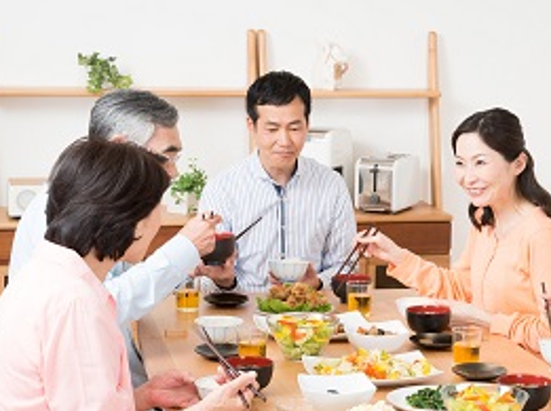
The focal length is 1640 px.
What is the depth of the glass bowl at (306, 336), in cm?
392.5
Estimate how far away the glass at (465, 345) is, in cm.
391.3
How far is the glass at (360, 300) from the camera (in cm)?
439.7
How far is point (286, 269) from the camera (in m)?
4.761
